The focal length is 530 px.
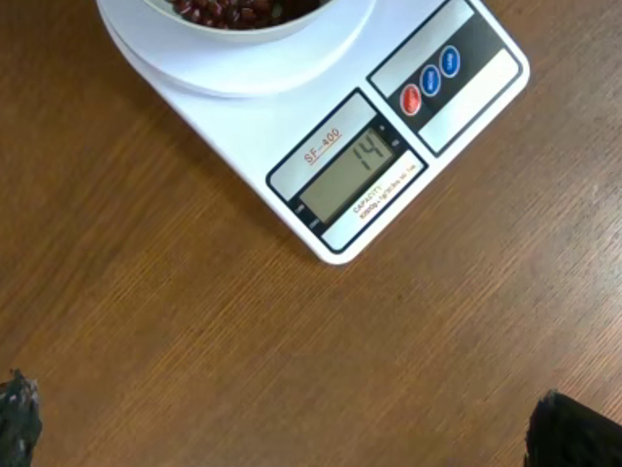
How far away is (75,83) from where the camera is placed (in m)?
0.28

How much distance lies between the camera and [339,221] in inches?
10.77

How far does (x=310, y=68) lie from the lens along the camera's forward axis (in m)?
0.24

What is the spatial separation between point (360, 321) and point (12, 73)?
0.23 m

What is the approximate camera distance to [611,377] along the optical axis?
0.30 metres

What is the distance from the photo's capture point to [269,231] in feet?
0.94

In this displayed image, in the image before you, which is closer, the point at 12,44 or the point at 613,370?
the point at 12,44

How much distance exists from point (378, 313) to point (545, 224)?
107 mm

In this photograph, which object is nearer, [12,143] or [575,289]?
[12,143]

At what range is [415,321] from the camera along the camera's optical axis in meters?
0.29

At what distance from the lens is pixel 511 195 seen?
0.30 metres

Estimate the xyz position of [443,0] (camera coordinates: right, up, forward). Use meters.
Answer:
(0.068, 0.121, 0.274)

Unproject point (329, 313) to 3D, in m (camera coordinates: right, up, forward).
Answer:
(0.010, -0.044, 0.289)

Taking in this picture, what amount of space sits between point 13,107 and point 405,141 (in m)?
0.21

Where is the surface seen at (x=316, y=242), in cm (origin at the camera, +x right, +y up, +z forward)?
(0.3, -0.5, 27.3)

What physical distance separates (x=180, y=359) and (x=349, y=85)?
0.17 metres

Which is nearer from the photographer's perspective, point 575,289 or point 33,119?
point 33,119

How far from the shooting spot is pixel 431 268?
11.59 inches

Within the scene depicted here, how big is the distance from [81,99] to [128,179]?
0.165 ft

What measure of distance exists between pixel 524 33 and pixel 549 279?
14.0cm

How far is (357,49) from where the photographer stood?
26.9 cm
